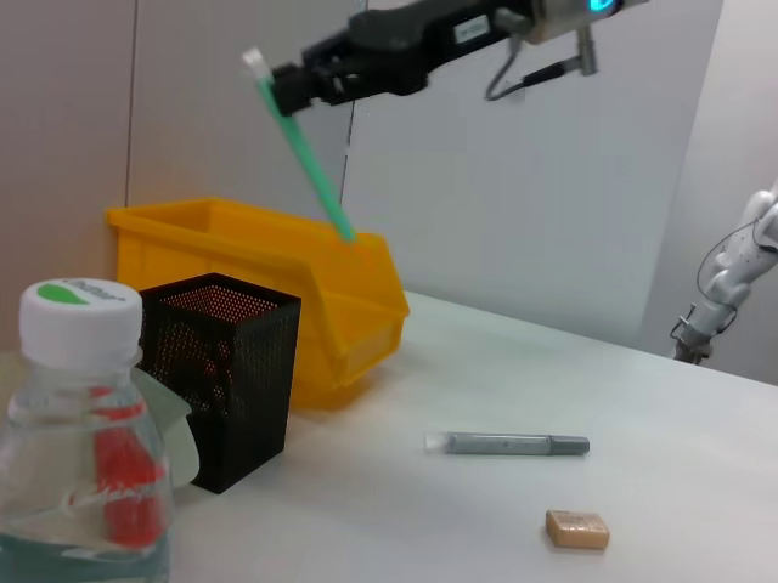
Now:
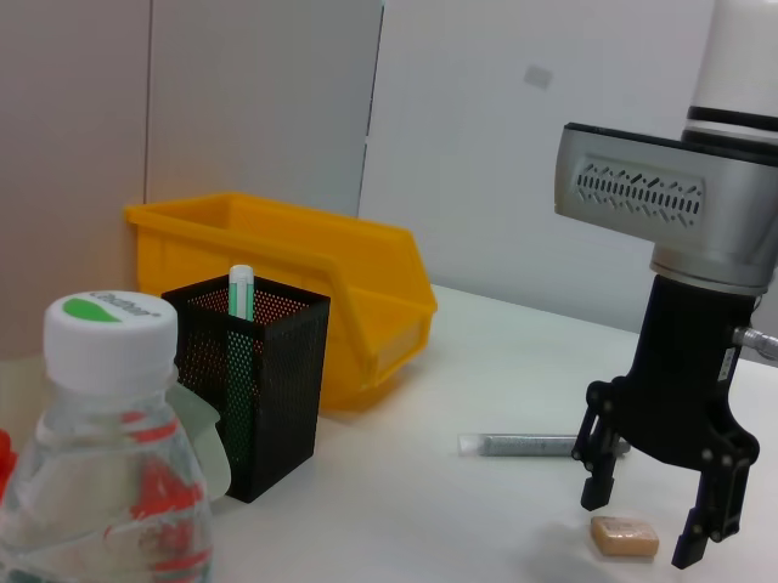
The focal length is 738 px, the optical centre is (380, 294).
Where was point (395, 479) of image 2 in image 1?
[361, 474]
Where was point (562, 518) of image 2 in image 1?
[520, 513]
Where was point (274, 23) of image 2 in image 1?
[256, 35]
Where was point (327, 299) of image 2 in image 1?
[298, 300]
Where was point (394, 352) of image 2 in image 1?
[365, 354]
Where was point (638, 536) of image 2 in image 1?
[590, 529]
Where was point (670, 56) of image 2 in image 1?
[640, 75]
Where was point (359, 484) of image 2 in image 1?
[326, 477]
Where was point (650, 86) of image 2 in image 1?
[621, 104]
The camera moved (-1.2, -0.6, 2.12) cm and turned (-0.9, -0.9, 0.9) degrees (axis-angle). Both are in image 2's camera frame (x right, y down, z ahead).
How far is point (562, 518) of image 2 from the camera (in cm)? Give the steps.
In image 1: (520, 513)
Lens distortion: small
Without the rotation = (520, 513) rotated by (0.9, 0.9, -0.9) degrees = (535, 499)
Shift in x = 535 − 562 = -27 px
Pixels from centre = 535 − 380 = 155 px
Depth = (focal length × move right − pixels from centre × move ahead) ÷ shift = (738 × (-1.2) − 155 × 2.12) ÷ (-27) = (-885.6 − 328.6) ÷ (-27) = -1214.2 ÷ (-27) = 45.0 cm
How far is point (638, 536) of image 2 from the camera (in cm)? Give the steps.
In image 1: (590, 529)
Lens distortion: small
Without the rotation = (590, 529) rotated by (0.9, 0.9, -0.9) degrees = (605, 514)
Shift in x = 605 − 638 = -33 px
Pixels from centre = 605 − 380 = 225 px
Depth = (focal length × move right − pixels from centre × move ahead) ÷ shift = (738 × (-1.2) − 225 × 2.12) ÷ (-33) = (-885.6 − 477) ÷ (-33) = -1362.6 ÷ (-33) = 41.3 cm
